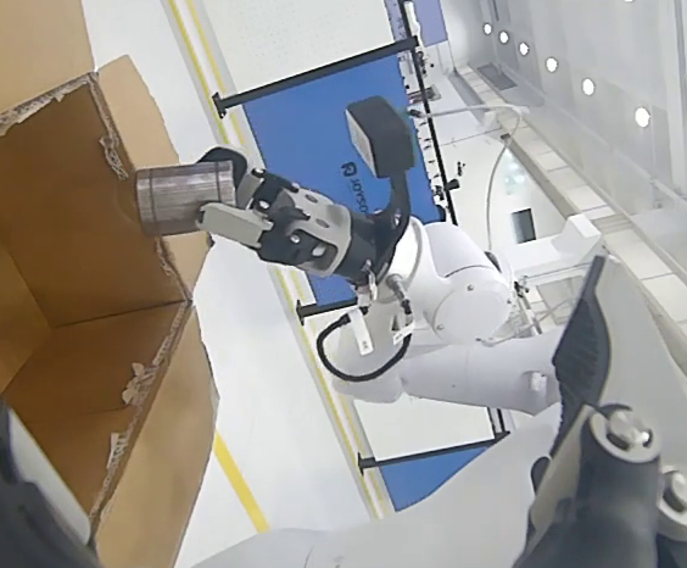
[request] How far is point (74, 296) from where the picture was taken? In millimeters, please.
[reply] Estimated at 558 millimeters.
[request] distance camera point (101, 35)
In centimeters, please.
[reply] Maybe 204.6 centimeters.
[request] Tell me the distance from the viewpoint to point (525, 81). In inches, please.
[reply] Estimated at 319.4 inches.
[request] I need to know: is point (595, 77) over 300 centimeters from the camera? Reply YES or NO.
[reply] YES.
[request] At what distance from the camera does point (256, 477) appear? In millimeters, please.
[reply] Depth: 2663 millimeters.
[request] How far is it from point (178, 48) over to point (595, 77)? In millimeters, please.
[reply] Straight line: 6010 millimeters.
